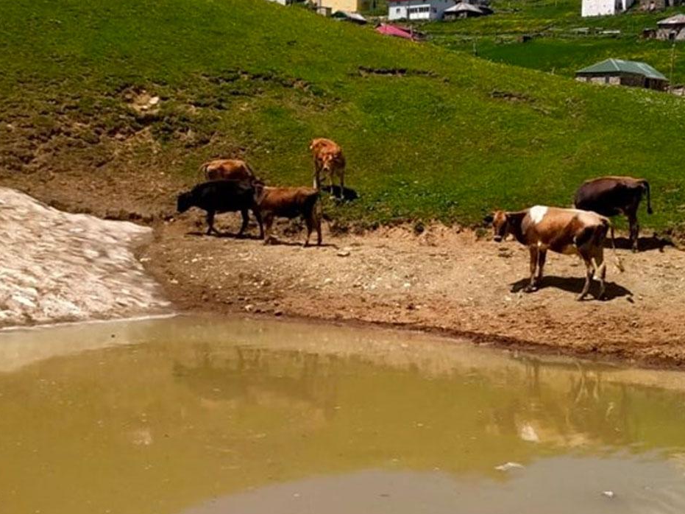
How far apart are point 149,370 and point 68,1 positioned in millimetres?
27590

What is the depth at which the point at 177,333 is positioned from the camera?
1806 centimetres

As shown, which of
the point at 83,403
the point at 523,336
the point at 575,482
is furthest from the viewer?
the point at 523,336

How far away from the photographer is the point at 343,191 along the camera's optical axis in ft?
90.9

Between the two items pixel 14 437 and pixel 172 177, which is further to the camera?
pixel 172 177

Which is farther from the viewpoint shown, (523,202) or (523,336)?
(523,202)

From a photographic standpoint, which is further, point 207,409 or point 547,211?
point 547,211

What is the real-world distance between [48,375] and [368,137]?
1933 cm

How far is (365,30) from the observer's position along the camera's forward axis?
43203 mm

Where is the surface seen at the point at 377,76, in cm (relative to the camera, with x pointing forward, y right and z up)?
(3710, 135, 713)

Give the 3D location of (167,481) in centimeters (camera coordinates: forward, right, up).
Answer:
(982, -185, -237)

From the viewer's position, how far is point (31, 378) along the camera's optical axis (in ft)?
45.8

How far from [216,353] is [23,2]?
26.2 meters

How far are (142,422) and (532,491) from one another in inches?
196

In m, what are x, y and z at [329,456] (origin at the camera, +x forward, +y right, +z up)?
(11.03, -0.16, -2.33)

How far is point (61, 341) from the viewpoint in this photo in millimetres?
16701

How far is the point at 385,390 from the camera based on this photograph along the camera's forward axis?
14331 mm

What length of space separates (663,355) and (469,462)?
7.39 meters

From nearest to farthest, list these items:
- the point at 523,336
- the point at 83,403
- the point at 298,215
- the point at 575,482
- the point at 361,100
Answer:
the point at 575,482 < the point at 83,403 < the point at 523,336 < the point at 298,215 < the point at 361,100

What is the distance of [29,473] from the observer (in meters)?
9.85

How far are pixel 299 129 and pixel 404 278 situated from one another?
11657mm

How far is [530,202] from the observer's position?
2575cm

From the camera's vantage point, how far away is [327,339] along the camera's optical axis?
18121 millimetres
